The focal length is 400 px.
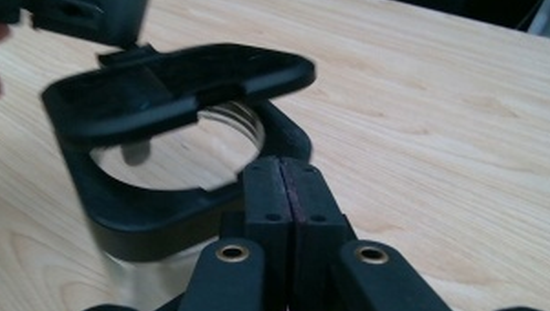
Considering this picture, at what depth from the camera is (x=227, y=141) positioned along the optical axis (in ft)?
0.854

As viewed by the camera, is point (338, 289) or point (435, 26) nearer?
point (338, 289)

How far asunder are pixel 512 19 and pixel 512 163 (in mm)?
1598

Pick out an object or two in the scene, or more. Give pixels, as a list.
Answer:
- lid (179,86)

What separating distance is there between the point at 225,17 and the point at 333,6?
0.125 meters

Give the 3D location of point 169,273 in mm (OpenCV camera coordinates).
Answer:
(-50, 55, 180)

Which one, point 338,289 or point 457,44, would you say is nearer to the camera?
point 338,289

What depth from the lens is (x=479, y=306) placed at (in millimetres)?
180

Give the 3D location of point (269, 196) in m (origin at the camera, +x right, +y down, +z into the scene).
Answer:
(-0.001, 0.009, 0.088)

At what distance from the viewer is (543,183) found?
0.814 feet

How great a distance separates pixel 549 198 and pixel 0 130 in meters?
0.345

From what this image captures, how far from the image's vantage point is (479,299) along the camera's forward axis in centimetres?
18.3

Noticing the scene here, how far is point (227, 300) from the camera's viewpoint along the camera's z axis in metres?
0.059

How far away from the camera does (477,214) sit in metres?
0.224

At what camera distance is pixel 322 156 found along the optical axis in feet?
0.833

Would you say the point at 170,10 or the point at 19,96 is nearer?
the point at 19,96

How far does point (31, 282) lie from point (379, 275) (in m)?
0.169

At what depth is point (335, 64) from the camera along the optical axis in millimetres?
351
